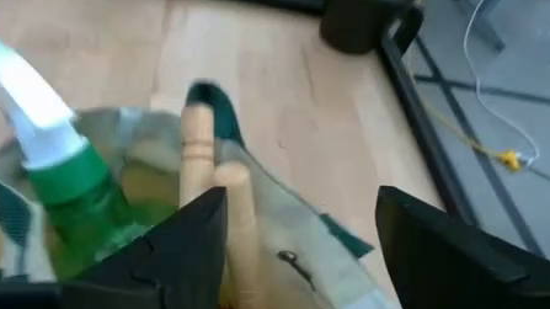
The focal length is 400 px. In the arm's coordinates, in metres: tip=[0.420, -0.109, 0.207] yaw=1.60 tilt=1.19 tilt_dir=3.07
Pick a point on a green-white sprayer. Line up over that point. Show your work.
Green-white sprayer: at (38, 144)
Where the gripper would land: below the image
Error right in the image ≈ -0.093 m
Error up in the image ≈ 0.048 m
Image right, in the arm's axes = (cos(yaw), sin(yaw)) = (cos(1.60), sin(1.60)) = (-0.029, 1.000)
Image up, in the arm's axes = (-sin(yaw), cos(yaw)) = (-1.000, -0.029)
Move = error right × image right + error up × image up = -0.093 × (-0.029, 1.000) + 0.048 × (-1.000, -0.029) = (-0.045, -0.094) m
Goal = tip + move = (0.420, -0.109) + (-0.045, -0.094) = (0.375, -0.203) m
Distance to move = √((-0.045)² + (-0.094)²) = 0.104 m
Lined up before the move (within 0.02 m)? 0.104 ≥ 0.02, so no
